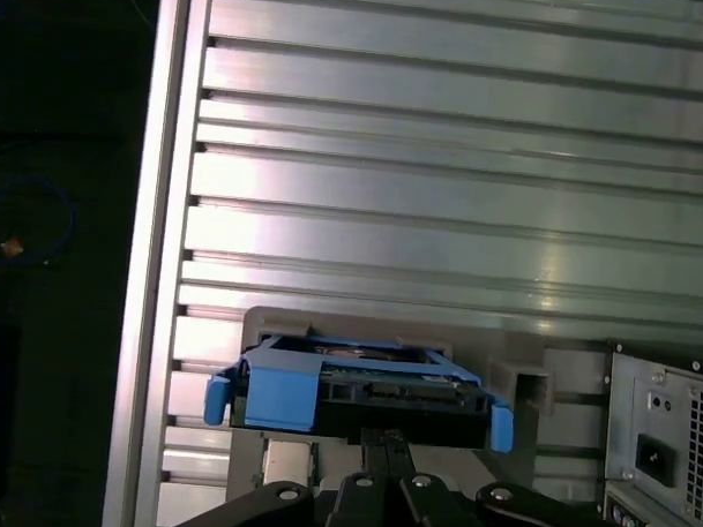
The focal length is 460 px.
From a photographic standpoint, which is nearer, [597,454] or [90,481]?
[597,454]

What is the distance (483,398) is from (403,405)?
0.03m

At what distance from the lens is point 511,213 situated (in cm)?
33.5

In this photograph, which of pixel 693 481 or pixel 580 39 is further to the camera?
pixel 580 39

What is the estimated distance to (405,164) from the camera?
0.33m

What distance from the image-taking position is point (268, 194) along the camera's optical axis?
331mm

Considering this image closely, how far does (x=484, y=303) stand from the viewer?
0.33 m

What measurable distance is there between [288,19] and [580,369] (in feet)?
1.10

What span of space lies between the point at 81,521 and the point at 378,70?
4.109ft

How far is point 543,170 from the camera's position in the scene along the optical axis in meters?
0.34

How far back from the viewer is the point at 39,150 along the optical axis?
3.607 ft

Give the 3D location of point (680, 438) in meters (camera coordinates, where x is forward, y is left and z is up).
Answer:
(0.273, -0.201, -0.107)

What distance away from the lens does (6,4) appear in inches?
44.30

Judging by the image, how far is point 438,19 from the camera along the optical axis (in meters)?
0.34

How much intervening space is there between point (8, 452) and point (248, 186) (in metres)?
1.16

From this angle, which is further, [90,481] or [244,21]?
[90,481]

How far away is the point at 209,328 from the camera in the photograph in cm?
32.6

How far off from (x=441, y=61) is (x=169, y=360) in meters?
0.29

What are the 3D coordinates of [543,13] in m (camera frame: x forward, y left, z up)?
(0.339, -0.144, 0.188)

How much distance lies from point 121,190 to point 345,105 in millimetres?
942

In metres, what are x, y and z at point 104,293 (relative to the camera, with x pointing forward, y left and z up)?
(1.088, 0.589, -0.072)

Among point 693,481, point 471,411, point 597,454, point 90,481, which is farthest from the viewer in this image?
point 90,481

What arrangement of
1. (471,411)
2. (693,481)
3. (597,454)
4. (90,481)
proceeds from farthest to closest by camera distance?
(90,481) > (597,454) > (693,481) > (471,411)
